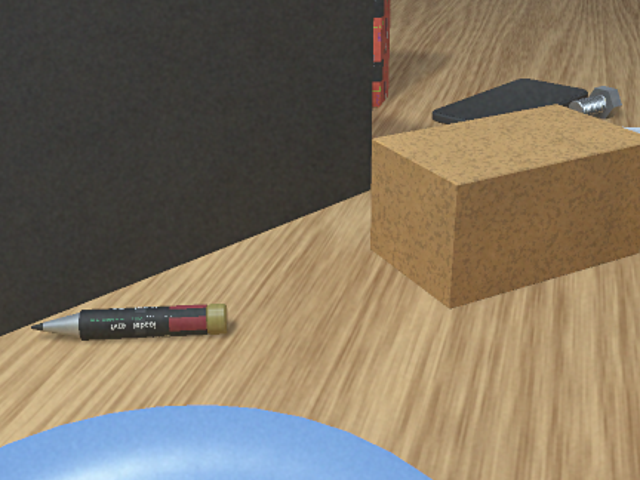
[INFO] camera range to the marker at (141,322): 398 mm
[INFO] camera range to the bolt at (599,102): 706 mm
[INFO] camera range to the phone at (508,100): 746 mm
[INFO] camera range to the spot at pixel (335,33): 507 mm
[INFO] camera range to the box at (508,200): 419 mm
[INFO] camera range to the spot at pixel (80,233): 424 mm
